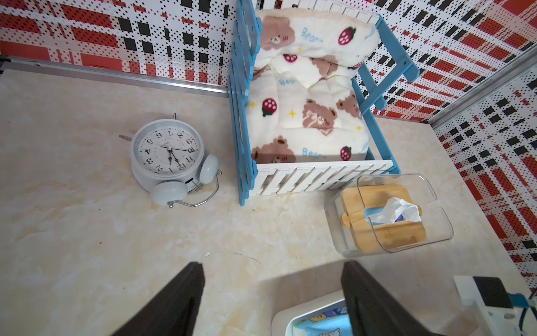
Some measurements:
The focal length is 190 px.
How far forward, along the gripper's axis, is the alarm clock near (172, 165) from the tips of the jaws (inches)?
7.8in.
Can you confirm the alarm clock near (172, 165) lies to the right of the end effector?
No.
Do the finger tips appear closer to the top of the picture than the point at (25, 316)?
Yes.
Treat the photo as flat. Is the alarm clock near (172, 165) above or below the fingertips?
Above.
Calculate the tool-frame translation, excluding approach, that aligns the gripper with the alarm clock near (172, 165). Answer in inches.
Left 6.0in, then down 1.6in.
